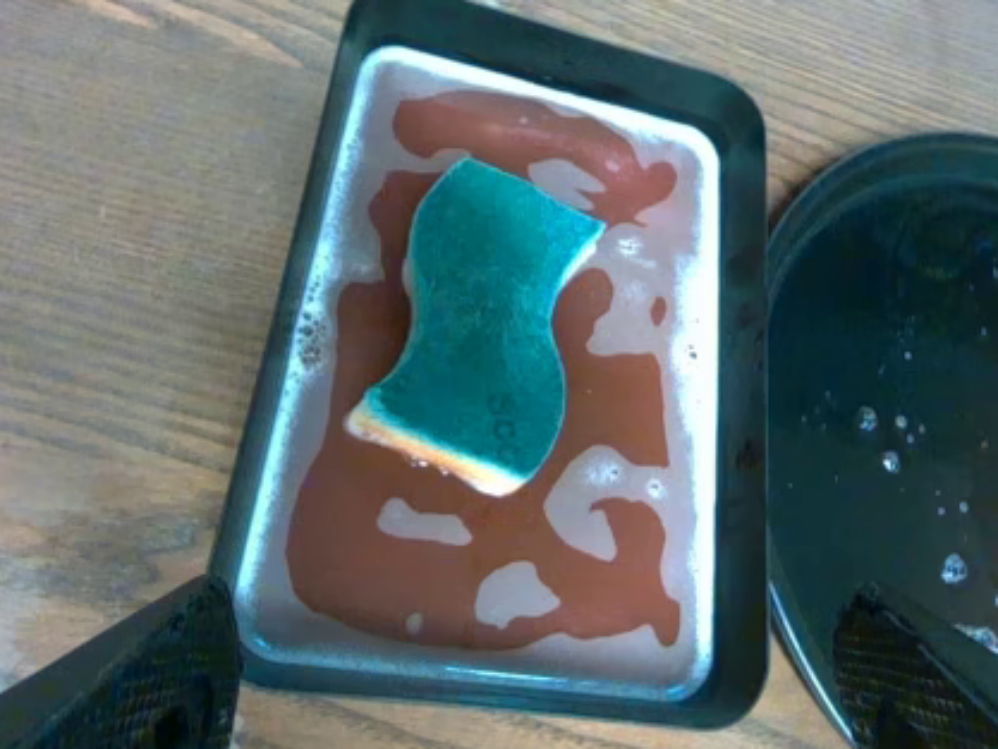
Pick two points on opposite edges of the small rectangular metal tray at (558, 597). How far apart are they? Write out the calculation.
Physical span ≈ 27.4 cm
Edges: (481, 701), (543, 27)
Span in the image = √((543 - 481)² + (701 - 27)²) = 677 px
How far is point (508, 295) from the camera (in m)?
0.30
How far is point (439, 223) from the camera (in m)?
0.30
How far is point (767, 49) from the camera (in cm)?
42.6
